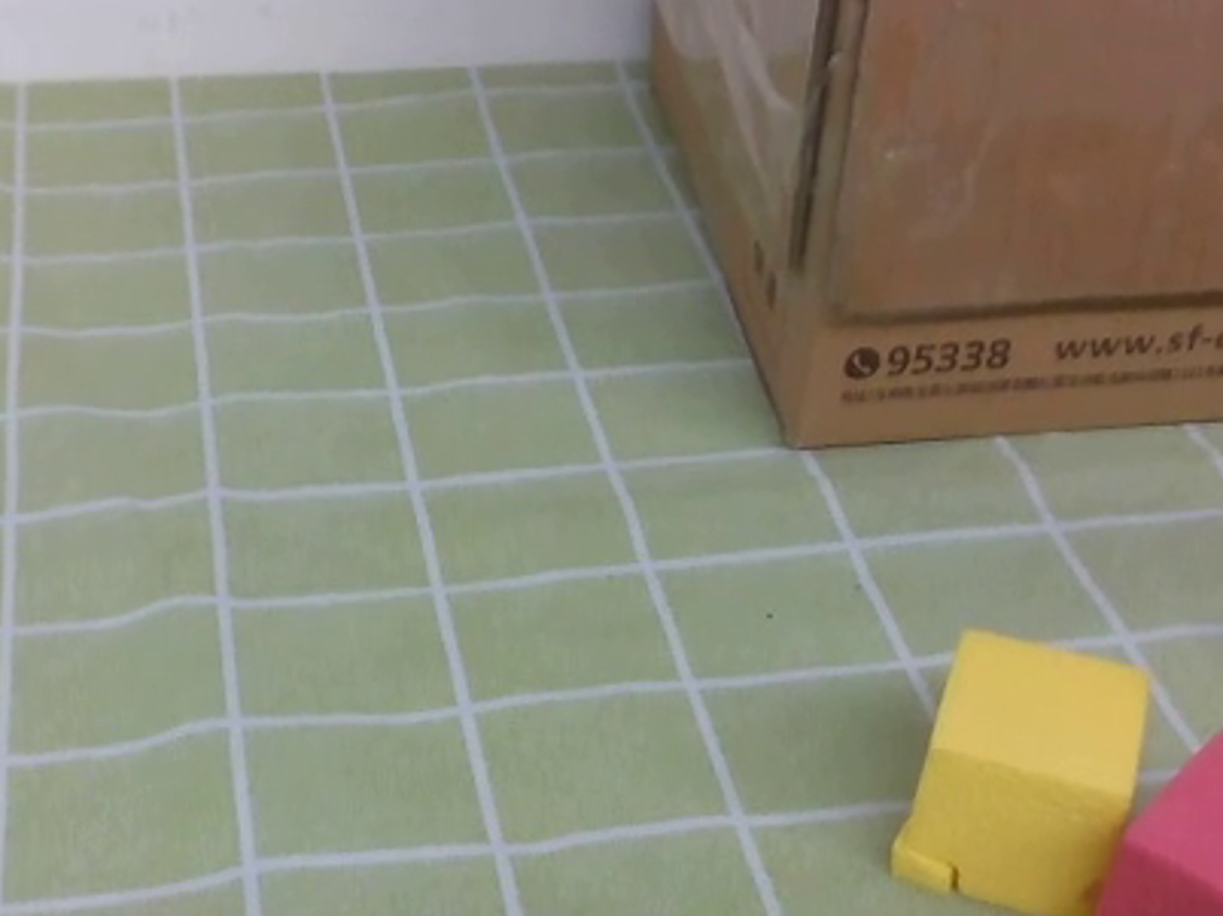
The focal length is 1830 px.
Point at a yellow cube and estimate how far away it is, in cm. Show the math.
Location: (1026, 786)
Opposite edges: (993, 901), (1058, 650)
Size in the image = sqrt((1058 - 993)^2 + (901 - 650)^2) = 259 px
Physical size: about 5.1 cm
Depth = focal length * physical size / size in the image = 1830 * 5.1 / 259 = 36.0 cm
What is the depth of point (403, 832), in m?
0.378
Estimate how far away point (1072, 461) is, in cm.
47.5
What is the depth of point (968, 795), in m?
0.350
